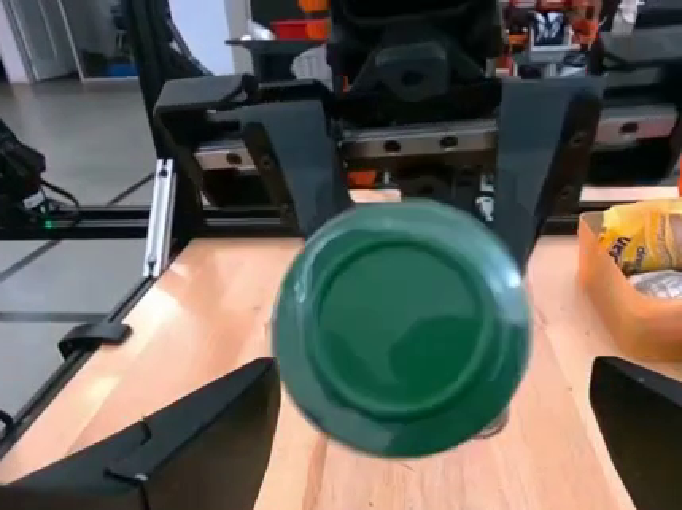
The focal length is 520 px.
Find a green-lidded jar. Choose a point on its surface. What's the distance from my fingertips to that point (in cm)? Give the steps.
Where the fingertips would meet: pixel (434, 375), depth ~ 10.9 cm
Green-lidded jar: pixel (401, 324), depth ~ 9.1 cm
Forward = object depth - fingertip depth = 9.1 - 10.9 = -1.8 cm
Right of the fingertips ~ -0.8 cm
Down from the fingertips ~ -1.2 cm
Total distance = sqrt(forward**2 + right**2 + down**2) = sqrt((-1.8)**2 + (-0.8)**2 + (-1.2)**2) = 2.3 cm
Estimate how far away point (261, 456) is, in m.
0.095
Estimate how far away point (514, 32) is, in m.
1.925
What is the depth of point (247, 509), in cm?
8.9
